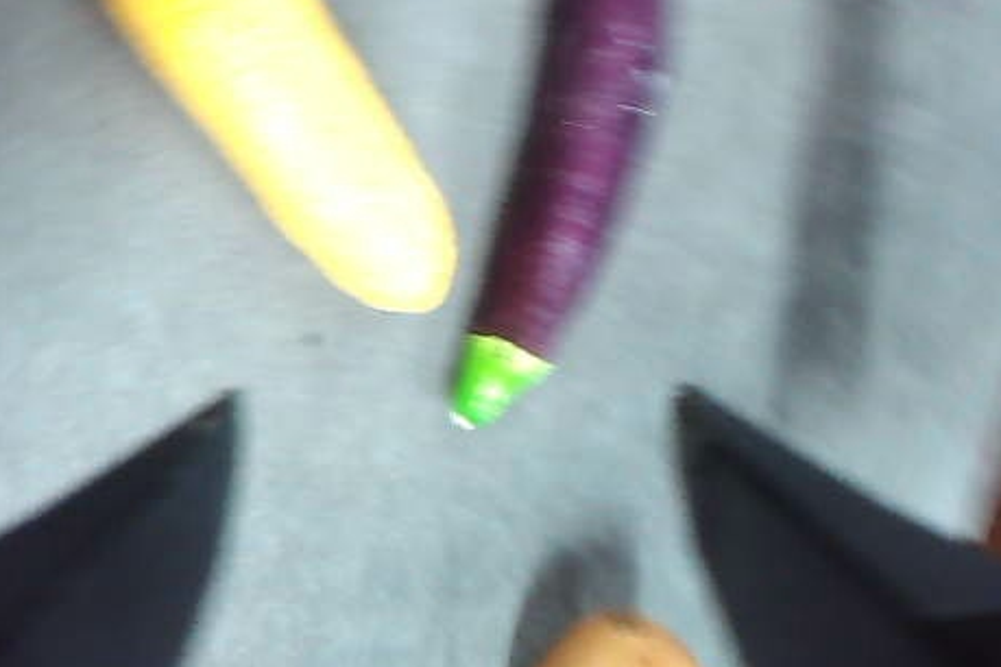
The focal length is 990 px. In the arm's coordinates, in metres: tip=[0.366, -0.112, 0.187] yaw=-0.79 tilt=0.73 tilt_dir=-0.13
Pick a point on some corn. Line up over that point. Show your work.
Corn: pixel (271, 90)
Where the gripper would land: (110, 358)
Gap right in the image: about 0.029 m
Gap up in the image: about 0.069 m
Image right, in the arm's axes = (cos(yaw), sin(yaw)) = (cos(-0.79), sin(-0.79)) = (0.704, -0.710)
Image up, in the arm's axes = (-sin(yaw), cos(yaw)) = (0.710, 0.704)
Move = gap right * image right + gap up * image up = 0.029 * (0.704, -0.710) + 0.069 * (0.710, 0.704) = (0.069, 0.028) m
Target = tip + move = (0.366, -0.112) + (0.069, 0.028) = (0.435, -0.084) m
Distance to move = sqrt(0.069^2 + 0.028^2) = 0.074 m
Lined up before moving (within 0.02 m)? 0.074 >= 0.02, so no
